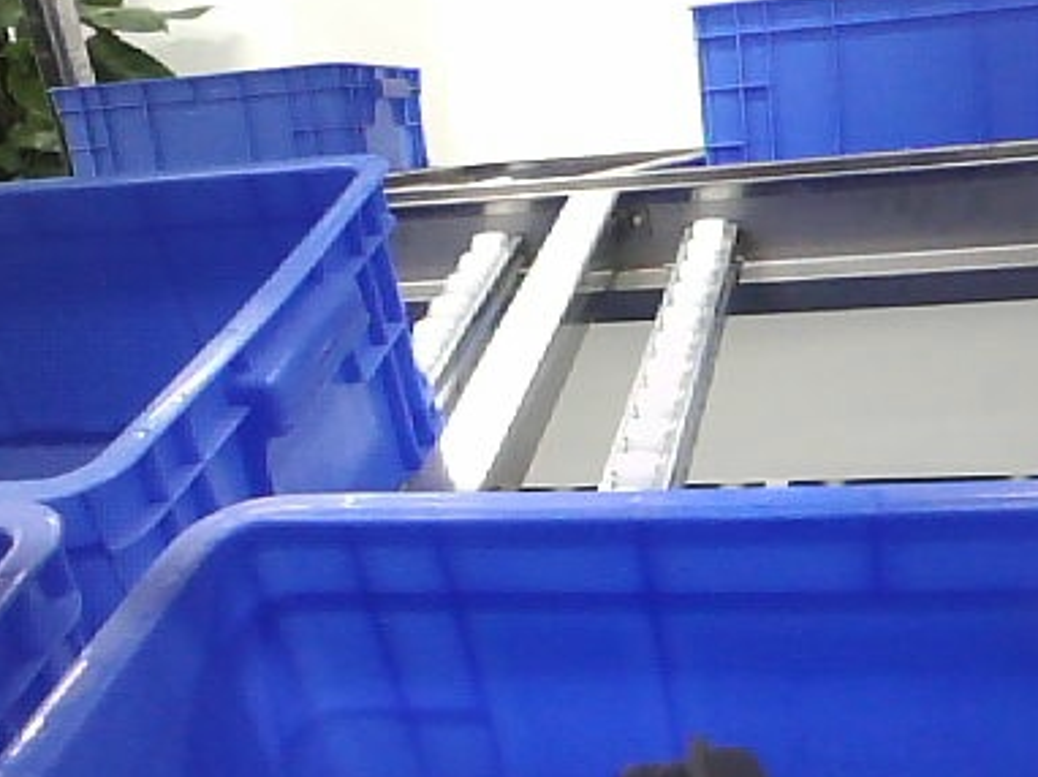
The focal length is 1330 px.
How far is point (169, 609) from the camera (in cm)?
39.0
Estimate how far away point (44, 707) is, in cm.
35.6
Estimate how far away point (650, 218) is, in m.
1.057
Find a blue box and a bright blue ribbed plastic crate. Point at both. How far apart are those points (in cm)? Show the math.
Blue box: pixel (123, 354), depth ≈ 78.8 cm
Bright blue ribbed plastic crate: pixel (186, 123), depth ≈ 177.4 cm
Difference across the image ≈ 51.2 cm
Depth difference = 177.4 − 78.8 = 98.6 cm
Distance = √(difference across the image² + depth difference²) = √(51.2² + 98.6²) = 111.1 cm
